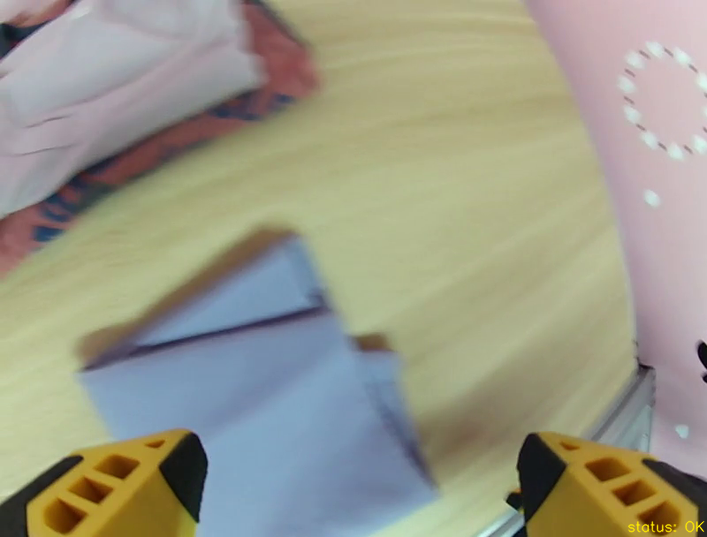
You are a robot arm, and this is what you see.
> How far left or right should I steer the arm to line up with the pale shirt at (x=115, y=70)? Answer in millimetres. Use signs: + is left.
+165
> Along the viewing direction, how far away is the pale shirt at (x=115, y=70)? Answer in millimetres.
175
